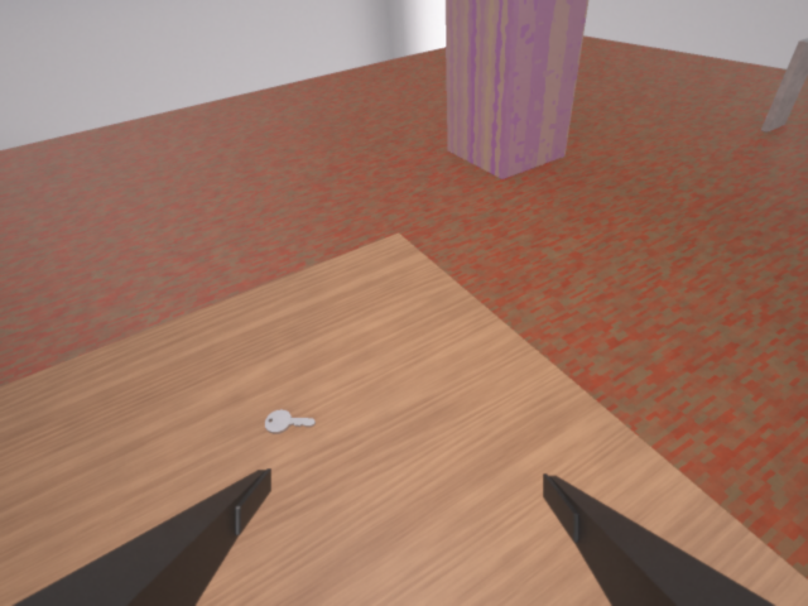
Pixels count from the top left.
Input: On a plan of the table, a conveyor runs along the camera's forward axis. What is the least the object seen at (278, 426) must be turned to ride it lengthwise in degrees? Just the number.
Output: 71
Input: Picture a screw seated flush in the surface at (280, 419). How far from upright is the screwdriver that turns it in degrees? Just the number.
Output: 1
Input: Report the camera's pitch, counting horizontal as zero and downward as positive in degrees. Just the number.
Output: 40
